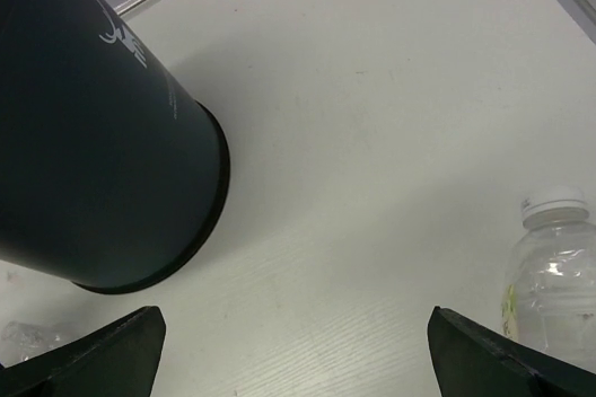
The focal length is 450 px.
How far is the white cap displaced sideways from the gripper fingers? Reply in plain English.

Lining my fingers up with the white cap takes a sideways move of 17.2 cm to the right.

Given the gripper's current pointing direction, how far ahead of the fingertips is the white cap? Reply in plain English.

In the gripper's forward direction, the gap from the tips to the white cap measures 14.1 cm.

